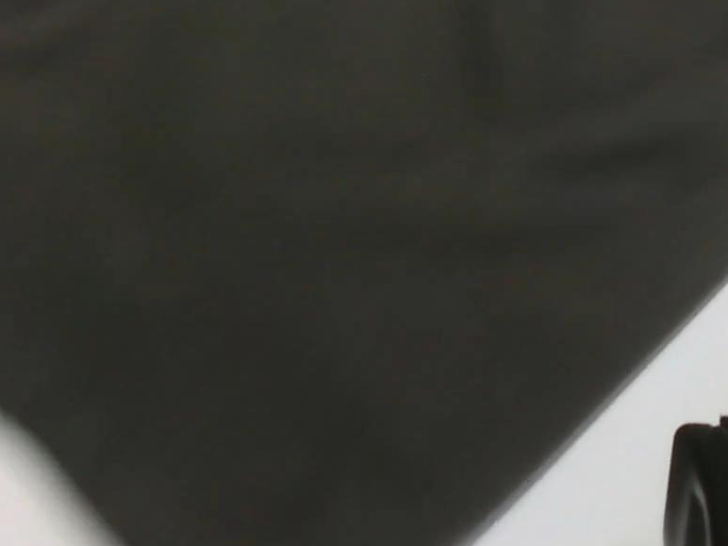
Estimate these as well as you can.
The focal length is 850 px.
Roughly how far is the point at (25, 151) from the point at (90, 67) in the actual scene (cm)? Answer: 3.1
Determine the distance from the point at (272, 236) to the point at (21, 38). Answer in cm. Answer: 9.7
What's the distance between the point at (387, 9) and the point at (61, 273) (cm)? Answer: 12.4
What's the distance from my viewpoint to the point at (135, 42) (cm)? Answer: 26.3
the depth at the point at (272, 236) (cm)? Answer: 25.1
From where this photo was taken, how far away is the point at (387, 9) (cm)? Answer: 26.4
